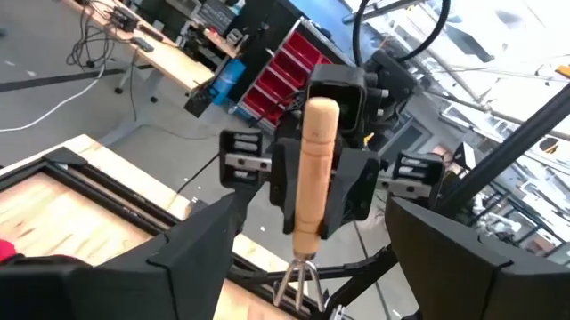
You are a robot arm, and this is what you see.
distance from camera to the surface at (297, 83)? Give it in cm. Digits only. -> 456
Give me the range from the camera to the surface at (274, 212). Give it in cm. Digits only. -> 307
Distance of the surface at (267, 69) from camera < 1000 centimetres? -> Yep
